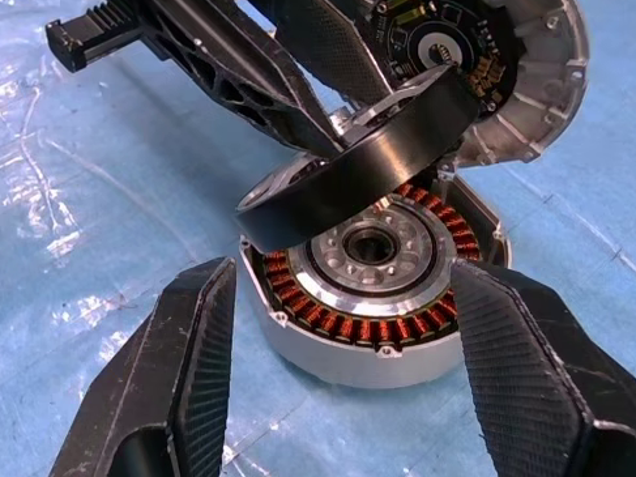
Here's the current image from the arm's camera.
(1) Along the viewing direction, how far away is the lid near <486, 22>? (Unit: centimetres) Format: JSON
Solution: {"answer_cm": 14.3}
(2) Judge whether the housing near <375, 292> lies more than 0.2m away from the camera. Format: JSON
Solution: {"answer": false}
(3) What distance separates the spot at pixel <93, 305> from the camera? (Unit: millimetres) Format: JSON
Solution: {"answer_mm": 193}
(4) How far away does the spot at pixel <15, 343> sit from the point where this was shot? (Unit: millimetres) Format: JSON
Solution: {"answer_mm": 183}
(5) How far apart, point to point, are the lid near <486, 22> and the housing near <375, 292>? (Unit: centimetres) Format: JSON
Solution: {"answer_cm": 8.3}
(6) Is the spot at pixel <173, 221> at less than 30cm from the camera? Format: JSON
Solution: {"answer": true}
